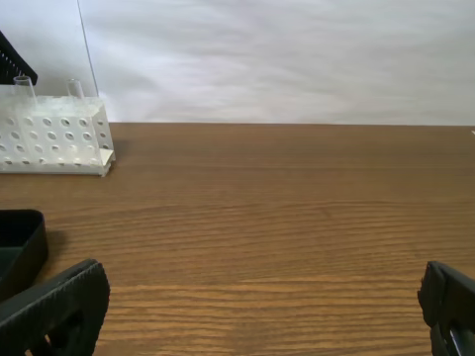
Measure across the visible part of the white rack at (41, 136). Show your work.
Physical size ≈ 9.5 cm
Opposite edges: (30, 173), (31, 102)
Size in pixels = √((31 − 30)² + (173 − 102)²) = 71 px
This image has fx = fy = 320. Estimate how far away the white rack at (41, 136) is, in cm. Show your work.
Distance = focal length × physical size / size in pixels = 320 × 9.5 / 71 = 42.8 cm
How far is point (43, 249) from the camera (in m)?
0.302
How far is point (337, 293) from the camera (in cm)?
30.6
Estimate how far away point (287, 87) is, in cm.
60.1
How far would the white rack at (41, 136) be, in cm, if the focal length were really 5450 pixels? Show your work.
Distance = focal length × physical size / size in pixels = 5450 × 9.5 / 71 = 729.2 cm
